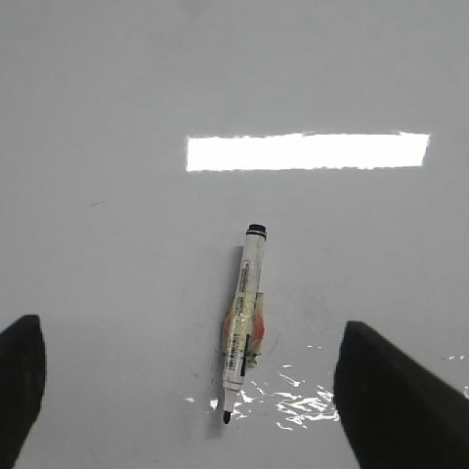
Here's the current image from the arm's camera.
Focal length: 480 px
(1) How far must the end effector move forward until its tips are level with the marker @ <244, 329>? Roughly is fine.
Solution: 18cm
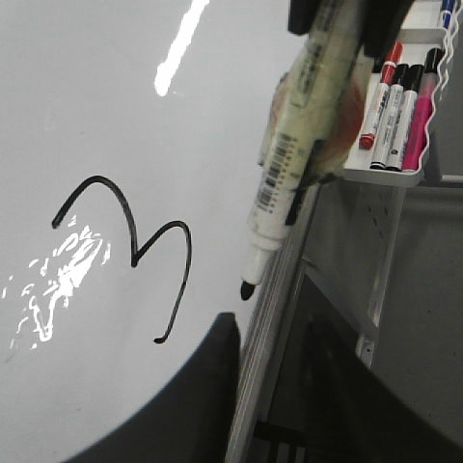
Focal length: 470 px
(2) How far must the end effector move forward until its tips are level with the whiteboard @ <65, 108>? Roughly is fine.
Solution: 16cm
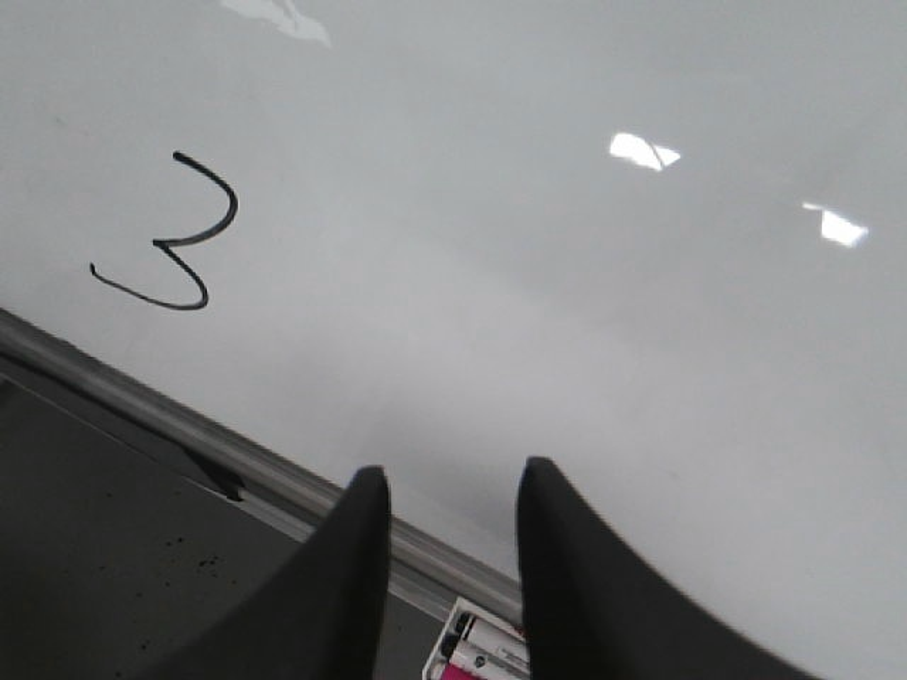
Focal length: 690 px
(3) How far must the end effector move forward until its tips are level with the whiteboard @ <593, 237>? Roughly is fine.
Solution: 15cm
